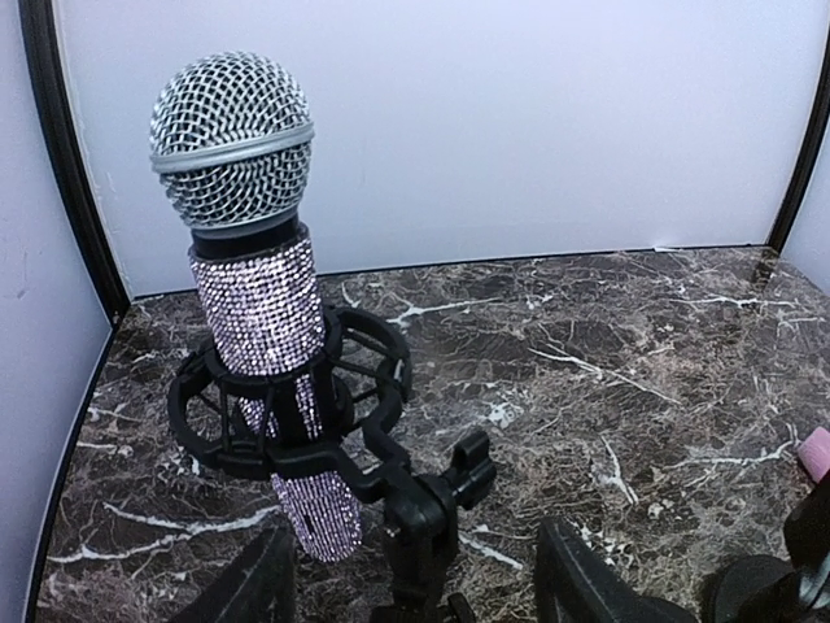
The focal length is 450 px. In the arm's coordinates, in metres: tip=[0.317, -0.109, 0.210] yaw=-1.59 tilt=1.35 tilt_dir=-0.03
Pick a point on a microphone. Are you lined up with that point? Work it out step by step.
Microphone: pixel (231, 129)
Spot straight below the gripper: (408, 603)
Error right in the picture ~ -0.049 m
Error up in the picture ~ 0.067 m
Picture right, in the arm's axes = (cos(yaw), sin(yaw)) = (cos(-1.59), sin(-1.59)) = (-0.019, -1.000)
Picture up, in the arm's axes = (-sin(yaw), cos(yaw)) = (1.000, -0.019)
Move = error right * picture right + error up * picture up = -0.049 * (-0.019, -1.000) + 0.067 * (1.000, -0.019) = (0.068, 0.048) m
New position = tip + move = (0.317, -0.109) + (0.068, 0.048) = (0.385, -0.061) m
Length of the move = sqrt(0.068**2 + 0.048**2) = 0.083 m
Lined up (within 0.02 m)? 0.083 >= 0.02, so no
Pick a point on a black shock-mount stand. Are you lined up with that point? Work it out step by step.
Black shock-mount stand: pixel (422, 502)
Spot straight below the gripper: (408, 603)
Error right in the picture ~ 0.002 m
Error up in the picture ~ 0.016 m
Picture right, in the arm's axes = (cos(yaw), sin(yaw)) = (cos(-1.59), sin(-1.59)) = (-0.019, -1.000)
Picture up, in the arm's axes = (-sin(yaw), cos(yaw)) = (1.000, -0.019)
Move = error right * picture right + error up * picture up = 0.002 * (-0.019, -1.000) + 0.016 * (1.000, -0.019) = (0.016, -0.002) m
New position = tip + move = (0.317, -0.109) + (0.016, -0.002) = (0.333, -0.111) m
Length of the move = sqrt(0.016**2 + (-0.002)**2) = 0.016 m
Lined up (within 0.02 m)? 0.016 < 0.02, so yes
